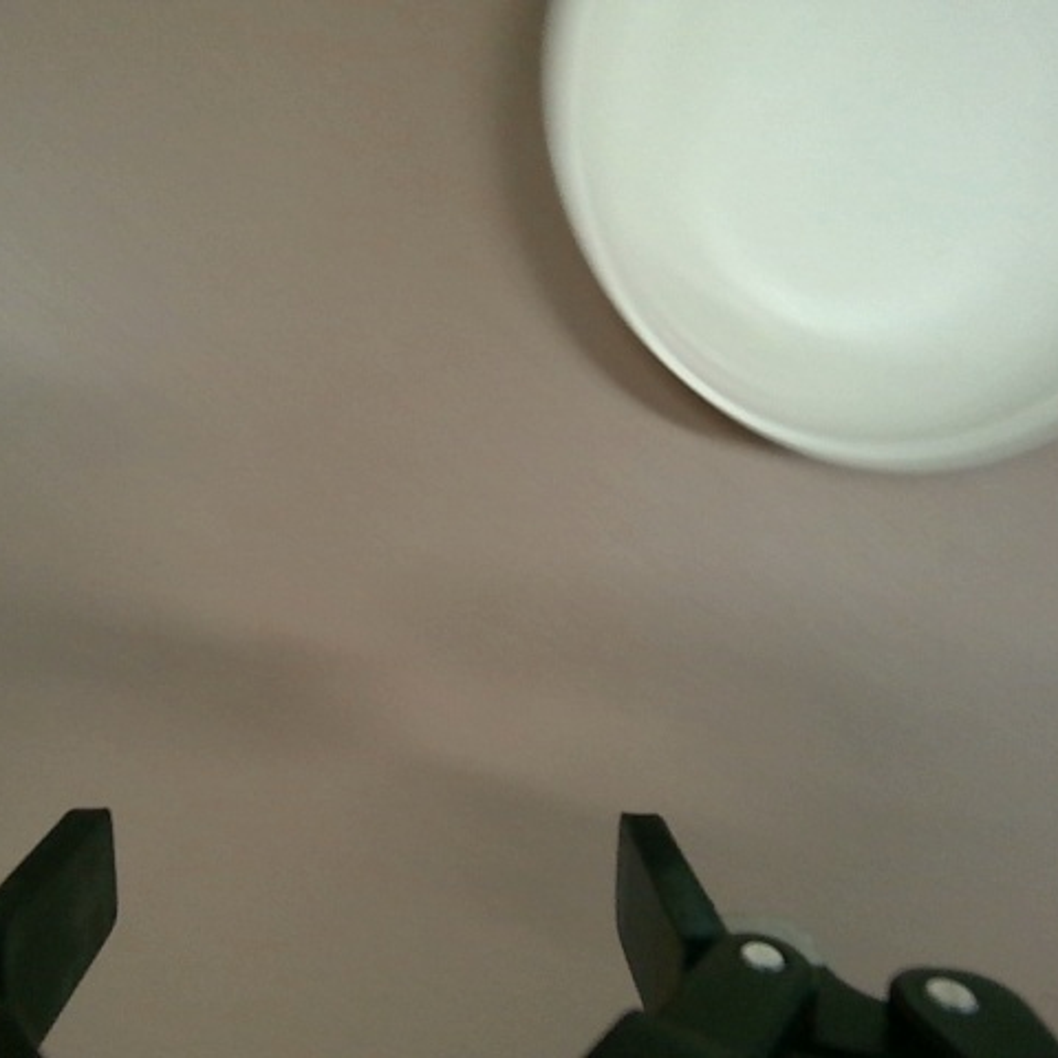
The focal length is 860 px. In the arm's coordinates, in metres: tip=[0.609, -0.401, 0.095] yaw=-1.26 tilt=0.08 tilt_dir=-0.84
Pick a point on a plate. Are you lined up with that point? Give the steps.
Plate: pixel (840, 203)
Spot straight below the gripper: (362, 724)
Gap right in the picture ≈ 0.146 m
Gap up in the picture ≈ 0.155 m
Picture right, in the arm's axes = (cos(yaw), sin(yaw)) = (cos(-1.26), sin(-1.26)) = (0.306, -0.952)
Picture up, in the arm's axes = (-sin(yaw), cos(yaw)) = (0.952, 0.306)
Move = gap right × picture right + gap up × picture up = 0.146 × (0.306, -0.952) + 0.155 × (0.952, 0.306) = (0.192, -0.092) m
Target = tip + move = (0.609, -0.401) + (0.192, -0.092) = (0.801, -0.493) m
Distance to move = √(0.192² + (-0.092)²) = 0.213 m
Lined up (within 0.02 m)? 0.213 ≥ 0.02, so no
